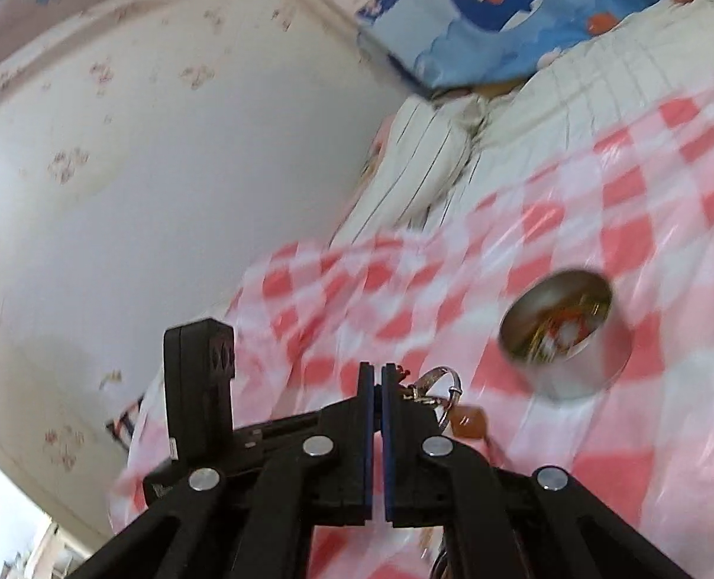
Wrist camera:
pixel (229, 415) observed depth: 22.3 centimetres
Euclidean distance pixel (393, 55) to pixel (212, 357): 104.1 centimetres
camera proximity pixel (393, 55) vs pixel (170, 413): pixel (170, 413)
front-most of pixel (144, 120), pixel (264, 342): pixel (264, 342)
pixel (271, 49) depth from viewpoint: 113.0 centimetres
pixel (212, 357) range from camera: 19.3 centimetres
